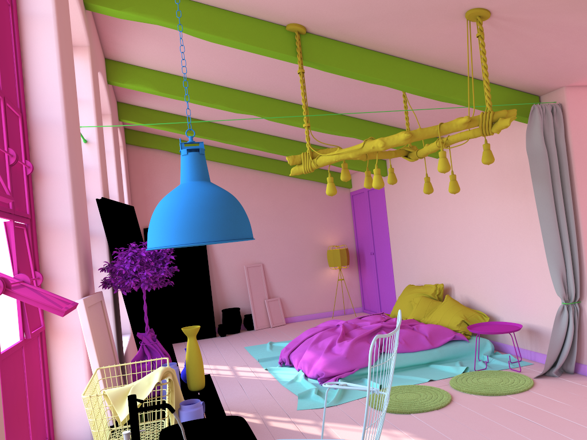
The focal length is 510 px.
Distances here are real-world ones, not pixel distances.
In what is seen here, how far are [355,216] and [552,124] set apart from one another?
5.90 metres

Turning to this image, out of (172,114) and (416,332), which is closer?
(416,332)

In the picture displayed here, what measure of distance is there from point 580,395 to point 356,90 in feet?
12.9

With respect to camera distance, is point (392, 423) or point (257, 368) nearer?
point (392, 423)

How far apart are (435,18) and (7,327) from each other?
151 inches

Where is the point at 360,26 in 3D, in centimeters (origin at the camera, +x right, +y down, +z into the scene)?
(60, -178, 453)

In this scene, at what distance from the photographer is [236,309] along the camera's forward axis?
9.77 meters

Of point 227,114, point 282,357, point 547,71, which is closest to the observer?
point 547,71

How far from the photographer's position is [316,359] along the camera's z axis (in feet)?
20.4

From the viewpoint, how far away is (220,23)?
180 inches

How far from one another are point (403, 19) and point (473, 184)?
9.96 ft

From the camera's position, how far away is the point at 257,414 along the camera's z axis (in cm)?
501

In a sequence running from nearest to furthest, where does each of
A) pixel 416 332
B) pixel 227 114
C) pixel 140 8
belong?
pixel 140 8, pixel 416 332, pixel 227 114

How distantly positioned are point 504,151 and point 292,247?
5.30 metres

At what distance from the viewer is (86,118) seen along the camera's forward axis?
451 centimetres

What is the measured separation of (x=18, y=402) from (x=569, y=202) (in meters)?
4.98

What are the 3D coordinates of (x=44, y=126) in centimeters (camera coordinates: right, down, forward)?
(-135, -54, 277)

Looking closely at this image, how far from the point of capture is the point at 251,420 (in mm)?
4851

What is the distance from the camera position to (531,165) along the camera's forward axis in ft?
16.9

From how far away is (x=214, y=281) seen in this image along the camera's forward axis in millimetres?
10070

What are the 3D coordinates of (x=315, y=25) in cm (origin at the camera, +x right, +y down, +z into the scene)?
(20, -183, 463)

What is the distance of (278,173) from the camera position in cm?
1039

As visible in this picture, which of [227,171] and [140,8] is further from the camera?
[227,171]
